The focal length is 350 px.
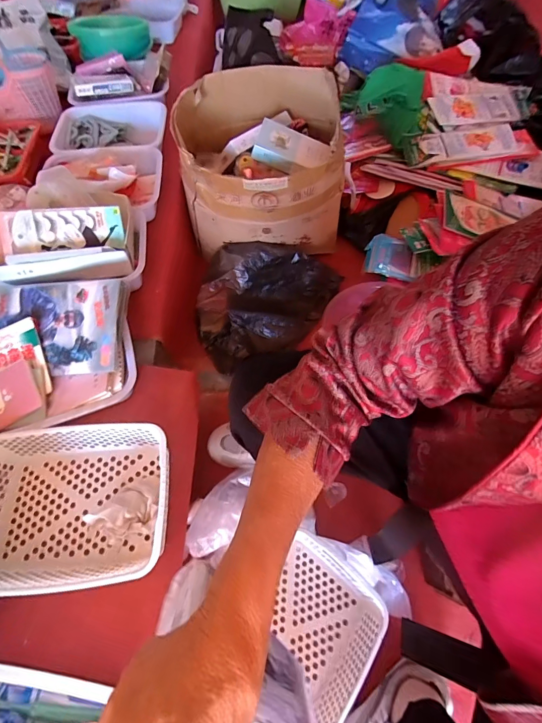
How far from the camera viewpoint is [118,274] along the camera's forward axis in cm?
67.6

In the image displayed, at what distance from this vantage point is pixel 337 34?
3.832 ft

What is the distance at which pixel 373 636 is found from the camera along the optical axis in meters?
0.587

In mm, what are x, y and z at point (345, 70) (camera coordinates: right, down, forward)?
(262, -1044, 1141)

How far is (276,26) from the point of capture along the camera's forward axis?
50.12 inches

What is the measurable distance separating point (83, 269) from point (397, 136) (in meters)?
0.890

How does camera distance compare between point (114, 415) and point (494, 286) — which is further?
point (114, 415)

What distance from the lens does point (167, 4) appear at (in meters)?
1.188

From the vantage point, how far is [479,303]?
194mm

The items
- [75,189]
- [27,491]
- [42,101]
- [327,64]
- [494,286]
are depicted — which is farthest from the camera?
[327,64]

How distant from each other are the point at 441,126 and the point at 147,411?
3.458ft

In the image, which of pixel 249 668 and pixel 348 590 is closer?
pixel 249 668

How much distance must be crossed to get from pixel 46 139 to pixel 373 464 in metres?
1.201

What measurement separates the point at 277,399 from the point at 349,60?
4.645 ft

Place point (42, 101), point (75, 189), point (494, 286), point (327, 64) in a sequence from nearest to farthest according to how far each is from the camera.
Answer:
point (494, 286) < point (75, 189) < point (42, 101) < point (327, 64)

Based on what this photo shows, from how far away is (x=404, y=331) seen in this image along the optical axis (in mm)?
231

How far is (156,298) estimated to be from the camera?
0.746 m

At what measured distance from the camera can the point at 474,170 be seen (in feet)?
2.907

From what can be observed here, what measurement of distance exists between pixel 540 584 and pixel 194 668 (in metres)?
0.206

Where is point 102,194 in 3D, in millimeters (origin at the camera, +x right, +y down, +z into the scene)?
(-354, -352, 673)

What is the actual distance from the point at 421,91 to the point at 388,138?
6.48 inches

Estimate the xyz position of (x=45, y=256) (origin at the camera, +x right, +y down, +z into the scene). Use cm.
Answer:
(-40.6, -19.3, 58.6)

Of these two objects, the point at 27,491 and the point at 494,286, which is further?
the point at 27,491
